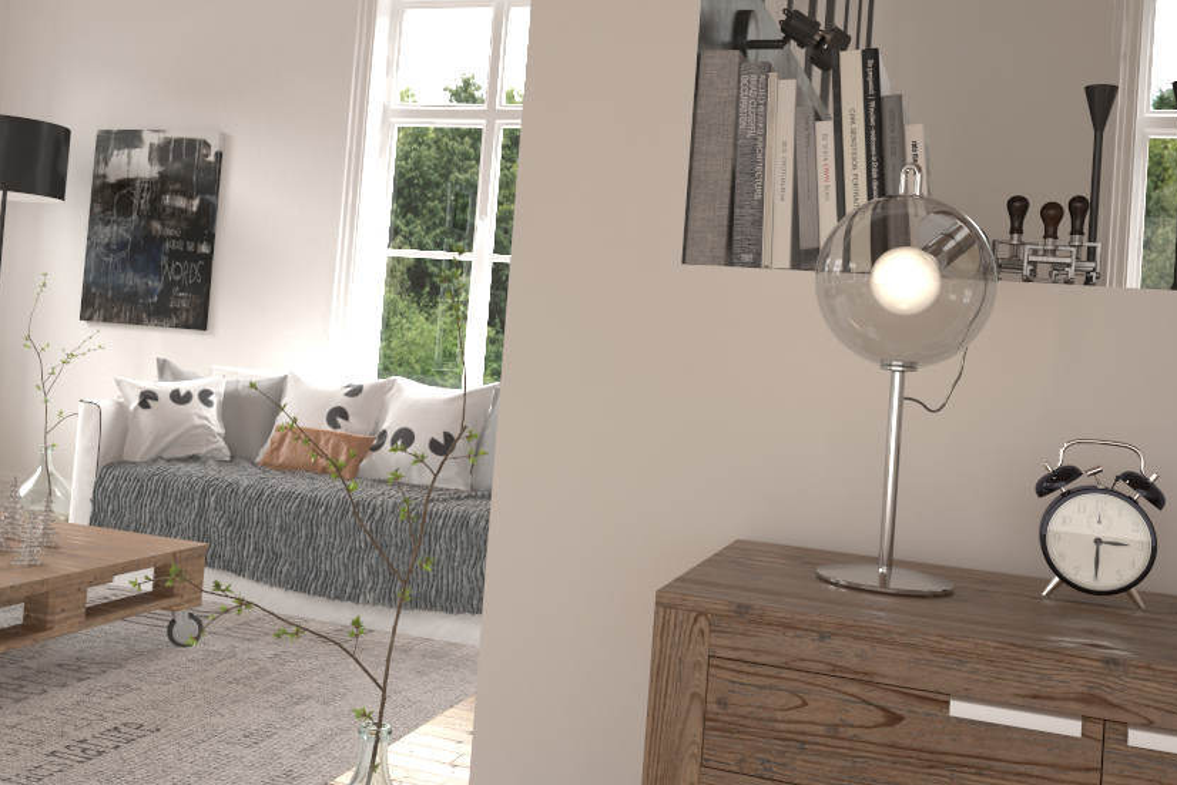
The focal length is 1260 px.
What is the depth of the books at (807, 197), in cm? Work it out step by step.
Opposite edges: (803, 105), (810, 269)
True size ≈ 20.9 cm
Apparent size = √((810 - 803)² + (269 - 105)²) = 164 px
Distance = focal length × true size / apparent size = 1260 × 20.9 / 164 = 160.6 cm
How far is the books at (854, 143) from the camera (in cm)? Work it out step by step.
Opposite edges: (849, 49), (857, 207)
True size ≈ 20.3 cm
Apparent size = √((857 - 849)² + (207 - 49)²) = 158 px
Distance = focal length × true size / apparent size = 1260 × 20.3 / 158 = 161.9 cm
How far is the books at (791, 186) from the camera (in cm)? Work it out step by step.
Opposite edges: (793, 80), (792, 269)
True size ≈ 24.7 cm
Apparent size = √((793 - 792)² + (269 - 80)²) = 189 px
Distance = focal length × true size / apparent size = 1260 × 24.7 / 189 = 164.7 cm
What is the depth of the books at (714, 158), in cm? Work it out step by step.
Opposite edges: (721, 49), (707, 264)
True size ≈ 28.7 cm
Apparent size = √((721 - 707)² + (264 - 49)²) = 215 px
Distance = focal length × true size / apparent size = 1260 × 28.7 / 215 = 168.2 cm
